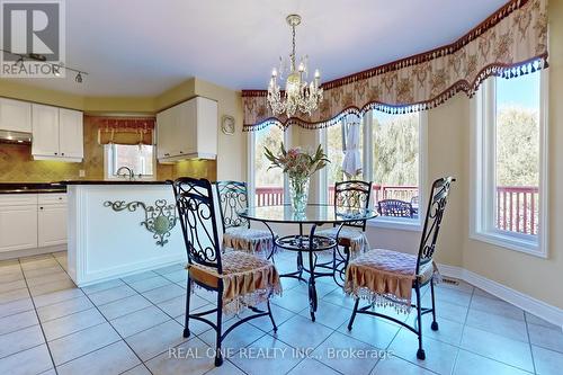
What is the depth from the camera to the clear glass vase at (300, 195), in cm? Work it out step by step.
Edge pixels: (299, 177), (299, 217)
Real size across the line of sight ≈ 38.4 cm
Size in the image = 217 - 177 = 40 px
Focal length ≈ 270 px
Depth = focal length * real size / size in the image = 270 * 38.4 / 40 = 259.2 cm
